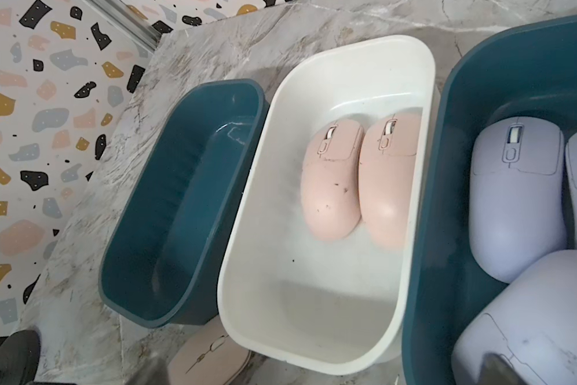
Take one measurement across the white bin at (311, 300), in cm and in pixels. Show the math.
Real size ~ 24.8 cm
Edge pixels: (301, 366), (348, 46)
Size in pixels = sqrt((348 - 301)**2 + (366 - 46)**2) = 323 px
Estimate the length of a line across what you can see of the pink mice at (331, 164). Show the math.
Real size ~ 10.2 cm
Edge pixels: (329, 240), (333, 121)
Size in pixels = sqrt((333 - 329)**2 + (240 - 121)**2) = 119 px
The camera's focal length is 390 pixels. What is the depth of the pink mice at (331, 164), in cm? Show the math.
Distance = focal length * real size / size in pixels = 390 * 10.2 / 119 = 33.4 cm
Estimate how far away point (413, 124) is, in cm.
32.4
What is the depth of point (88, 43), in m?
0.726
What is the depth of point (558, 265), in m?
0.214
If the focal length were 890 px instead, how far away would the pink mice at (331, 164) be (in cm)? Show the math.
Distance = focal length * real size / size in pixels = 890 * 10.2 / 119 = 76.3 cm
